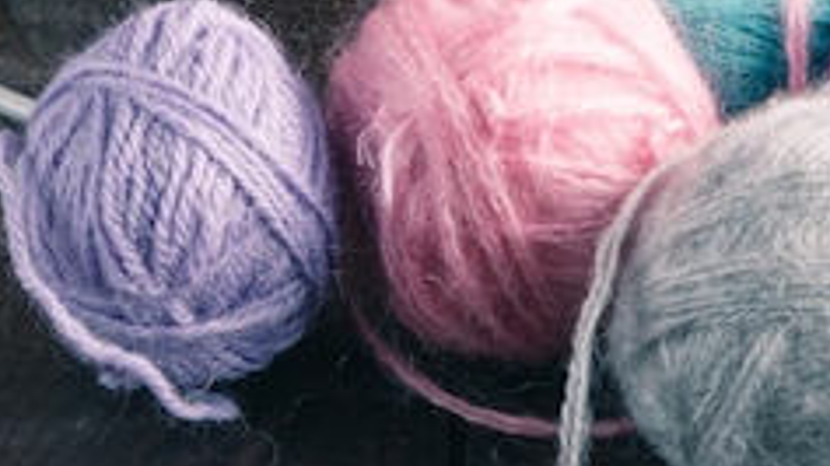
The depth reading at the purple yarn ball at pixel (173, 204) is 18.6 in.
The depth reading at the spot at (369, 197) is 19.4 in.
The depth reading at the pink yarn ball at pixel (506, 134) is 18.8 in.
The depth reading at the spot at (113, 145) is 18.8 in.
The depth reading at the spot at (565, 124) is 18.9 in.
